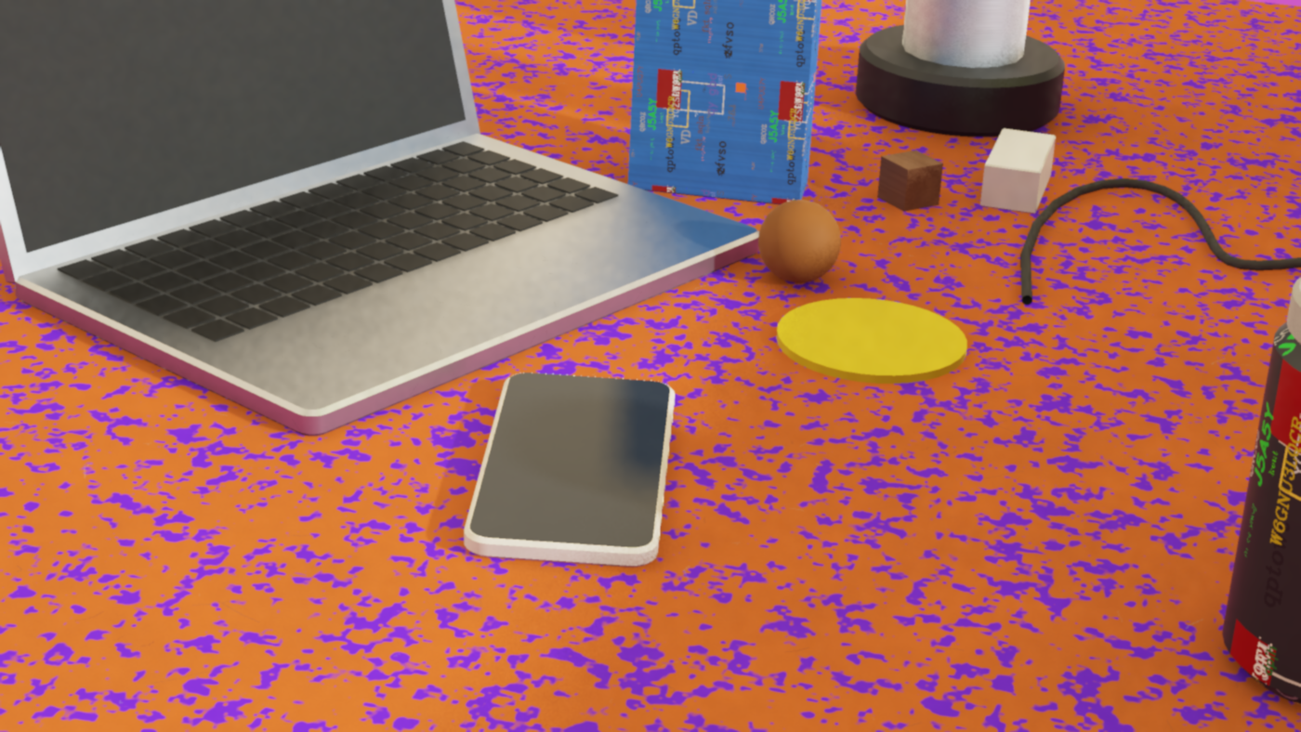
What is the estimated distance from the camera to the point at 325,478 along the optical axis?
0.888 meters

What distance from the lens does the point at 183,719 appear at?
733 mm

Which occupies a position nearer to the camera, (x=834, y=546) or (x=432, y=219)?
(x=834, y=546)

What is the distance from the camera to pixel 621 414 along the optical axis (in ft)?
3.064

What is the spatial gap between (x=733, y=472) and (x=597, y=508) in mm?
74

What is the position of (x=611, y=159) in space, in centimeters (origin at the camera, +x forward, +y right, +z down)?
(124.4, -2.2, -11.3)

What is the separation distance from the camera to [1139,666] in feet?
2.591

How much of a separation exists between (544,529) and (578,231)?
11.62 inches

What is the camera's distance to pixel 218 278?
103.3 centimetres

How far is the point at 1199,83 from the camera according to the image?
4.675 feet

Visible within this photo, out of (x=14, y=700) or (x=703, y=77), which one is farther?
(x=703, y=77)

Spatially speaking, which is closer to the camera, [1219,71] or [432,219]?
[432,219]

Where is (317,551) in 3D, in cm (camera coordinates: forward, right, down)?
(83.6, -12.3, 6.8)

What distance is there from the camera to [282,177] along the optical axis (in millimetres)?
1137

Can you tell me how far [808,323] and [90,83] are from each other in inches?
13.81

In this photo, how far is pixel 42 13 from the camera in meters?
1.031

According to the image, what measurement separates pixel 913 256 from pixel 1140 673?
15.12 inches
